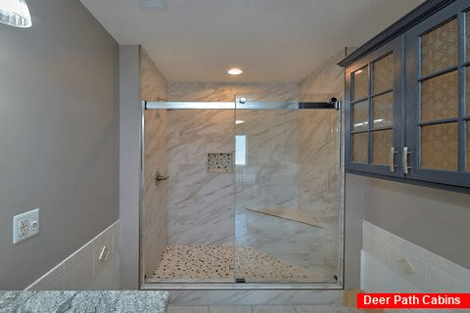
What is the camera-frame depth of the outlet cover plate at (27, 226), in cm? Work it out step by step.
Opposite edges: (38, 208), (13, 244)
Real span across the line of sight: about 19.1 cm
Span in the image = sqrt((38 - 13)^2 + (244 - 208)^2) = 44 px
Focal length: about 290 px
Distance = focal length * real span / span in the image = 290 * 19.1 / 44 = 125.9 cm
